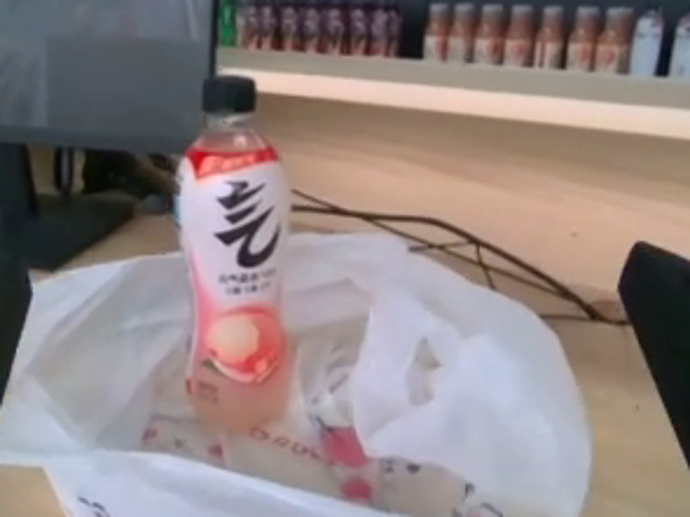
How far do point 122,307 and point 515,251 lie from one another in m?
0.384

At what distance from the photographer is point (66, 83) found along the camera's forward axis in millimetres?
727

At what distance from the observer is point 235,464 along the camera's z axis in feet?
1.443

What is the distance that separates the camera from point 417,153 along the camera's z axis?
74.5 centimetres

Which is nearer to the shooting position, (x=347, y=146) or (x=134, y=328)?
(x=134, y=328)

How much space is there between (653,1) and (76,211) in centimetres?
181.7

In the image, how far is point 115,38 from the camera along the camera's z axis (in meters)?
0.711

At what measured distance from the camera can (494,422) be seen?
0.372 m

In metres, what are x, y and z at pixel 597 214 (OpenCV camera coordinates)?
(0.213, -0.037, 0.679)

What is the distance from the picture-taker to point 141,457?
1.144 feet

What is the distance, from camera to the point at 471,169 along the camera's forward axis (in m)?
0.723

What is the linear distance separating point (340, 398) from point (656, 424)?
19.9cm

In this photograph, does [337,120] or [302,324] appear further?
[337,120]

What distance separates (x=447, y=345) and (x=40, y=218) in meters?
0.573

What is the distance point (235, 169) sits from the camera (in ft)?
1.368

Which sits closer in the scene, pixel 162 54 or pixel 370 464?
pixel 370 464

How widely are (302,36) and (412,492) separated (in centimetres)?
215.5

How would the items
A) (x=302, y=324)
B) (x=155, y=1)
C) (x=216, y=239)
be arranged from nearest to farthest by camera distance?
(x=216, y=239) → (x=302, y=324) → (x=155, y=1)

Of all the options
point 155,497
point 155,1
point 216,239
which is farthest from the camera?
point 155,1

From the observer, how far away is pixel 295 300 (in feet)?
1.754

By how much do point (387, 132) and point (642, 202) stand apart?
0.776ft

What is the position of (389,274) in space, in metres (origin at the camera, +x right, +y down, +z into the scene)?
(0.028, 0.011, 0.501)

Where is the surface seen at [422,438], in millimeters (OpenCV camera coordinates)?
(39, 92, 393)
